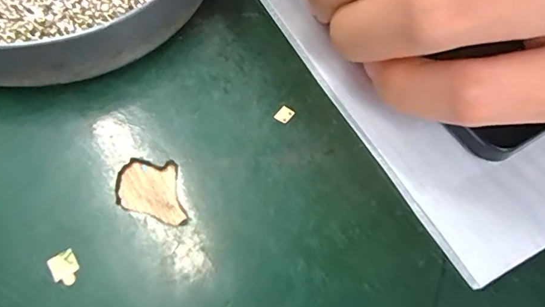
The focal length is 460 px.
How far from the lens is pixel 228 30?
15.0 centimetres

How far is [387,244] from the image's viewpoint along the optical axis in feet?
0.393

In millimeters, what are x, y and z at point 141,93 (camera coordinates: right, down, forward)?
(-40, -18, 135)

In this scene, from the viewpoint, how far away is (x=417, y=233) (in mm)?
121

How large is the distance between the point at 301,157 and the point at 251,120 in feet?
0.061

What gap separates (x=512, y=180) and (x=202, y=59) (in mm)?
95

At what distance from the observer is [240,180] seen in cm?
12.3

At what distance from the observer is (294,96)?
13.9cm

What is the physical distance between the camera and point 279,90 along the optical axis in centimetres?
14.0

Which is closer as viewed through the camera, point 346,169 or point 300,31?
point 346,169

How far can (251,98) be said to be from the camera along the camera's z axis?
5.42 inches

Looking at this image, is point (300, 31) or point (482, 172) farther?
point (300, 31)

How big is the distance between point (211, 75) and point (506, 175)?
88mm

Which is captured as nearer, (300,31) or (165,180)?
(165,180)

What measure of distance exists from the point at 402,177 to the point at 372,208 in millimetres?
13

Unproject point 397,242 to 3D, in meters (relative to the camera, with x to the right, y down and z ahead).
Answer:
(0.032, 0.023, 0.120)

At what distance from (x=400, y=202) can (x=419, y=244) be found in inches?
0.48

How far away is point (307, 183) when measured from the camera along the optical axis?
4.94 inches

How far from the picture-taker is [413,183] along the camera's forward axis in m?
0.128

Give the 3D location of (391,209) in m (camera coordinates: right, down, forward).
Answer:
(0.032, 0.015, 0.125)

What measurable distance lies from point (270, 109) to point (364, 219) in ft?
0.137
